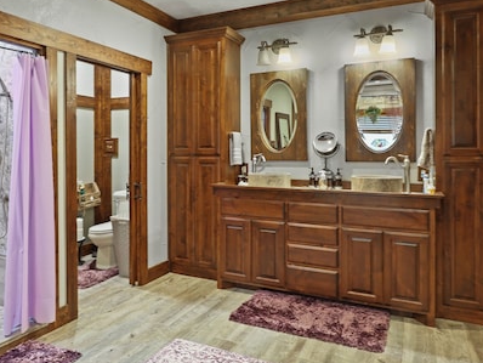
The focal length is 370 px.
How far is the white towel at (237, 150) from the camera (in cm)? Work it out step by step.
Edge pixels: (234, 131), (237, 166)
Physical size ≈ 36.3 cm
Apparent size = sqrt((237 - 234)^2 + (166 - 131)^2) = 35 px
Depth = focal length * physical size / apparent size = 370 * 36.3 / 35 = 383.7 cm
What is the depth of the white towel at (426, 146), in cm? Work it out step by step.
Edge pixels: (426, 128), (425, 169)
Physical size ≈ 35.0 cm
Apparent size = sqrt((426 - 425)^2 + (169 - 128)^2) = 41 px
Depth = focal length * physical size / apparent size = 370 * 35.0 / 41 = 315.9 cm
